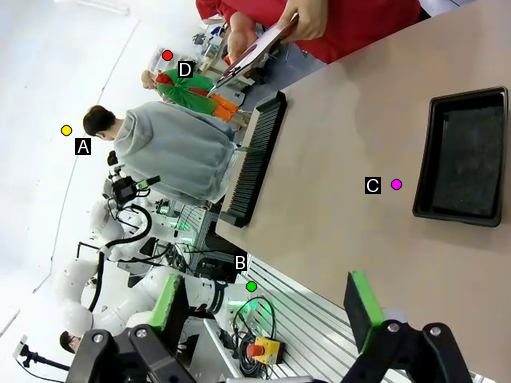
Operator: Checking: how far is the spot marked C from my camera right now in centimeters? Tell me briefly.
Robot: Estimated at 44.4 cm.
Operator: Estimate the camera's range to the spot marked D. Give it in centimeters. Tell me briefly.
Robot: Roughly 483.8 cm.
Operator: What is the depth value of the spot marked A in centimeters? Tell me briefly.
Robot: Estimated at 419.8 cm.
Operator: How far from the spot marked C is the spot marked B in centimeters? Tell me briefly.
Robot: Estimated: 78.5 cm.
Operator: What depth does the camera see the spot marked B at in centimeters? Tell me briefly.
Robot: 108.8 cm or so.
